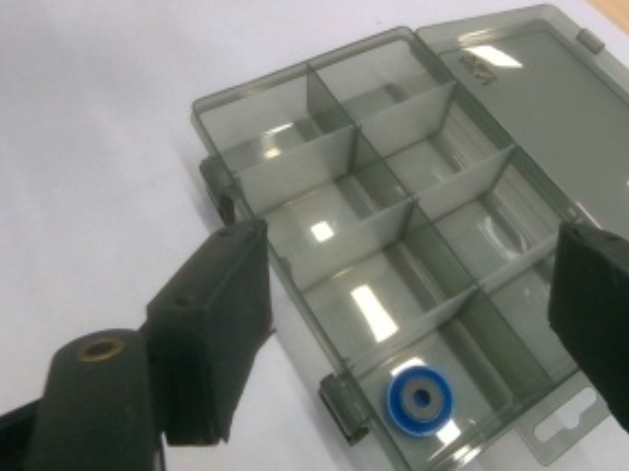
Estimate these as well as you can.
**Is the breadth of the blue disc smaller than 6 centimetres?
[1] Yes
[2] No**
[1]

